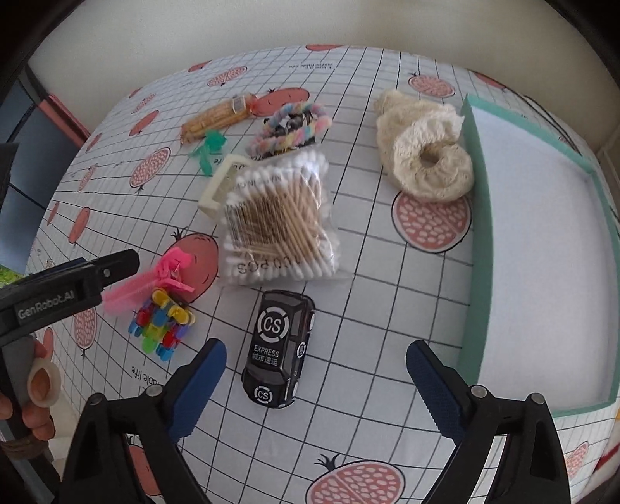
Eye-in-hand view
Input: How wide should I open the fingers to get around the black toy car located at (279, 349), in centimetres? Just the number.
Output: 3.7
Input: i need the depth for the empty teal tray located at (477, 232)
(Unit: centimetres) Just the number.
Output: 16.4
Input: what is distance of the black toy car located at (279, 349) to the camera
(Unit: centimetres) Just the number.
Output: 14.6
